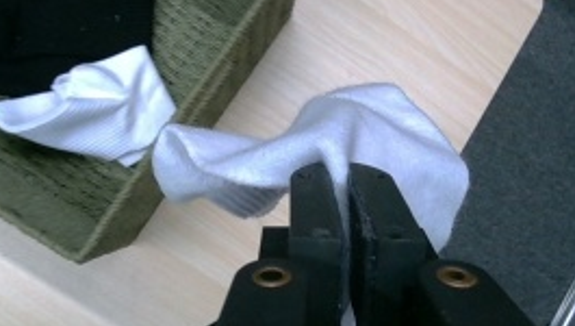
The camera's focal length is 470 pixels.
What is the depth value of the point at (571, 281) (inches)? Depth: 43.7 inches.
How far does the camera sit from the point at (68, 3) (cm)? That's 40.3 centimetres.
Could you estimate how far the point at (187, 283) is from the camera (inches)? The depth is 15.8 inches.
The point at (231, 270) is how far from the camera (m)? Depth: 0.406 metres.
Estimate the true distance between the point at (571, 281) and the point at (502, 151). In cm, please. About 35.6 centimetres apart.
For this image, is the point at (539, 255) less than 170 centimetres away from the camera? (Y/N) Y
